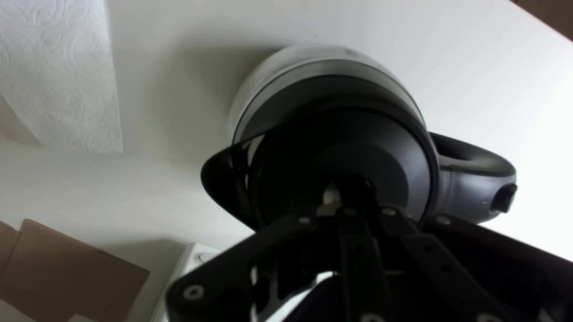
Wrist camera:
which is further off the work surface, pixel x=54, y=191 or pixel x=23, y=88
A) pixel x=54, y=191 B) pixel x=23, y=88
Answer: B)
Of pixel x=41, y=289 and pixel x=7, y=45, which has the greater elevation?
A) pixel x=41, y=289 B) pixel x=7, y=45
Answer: B)
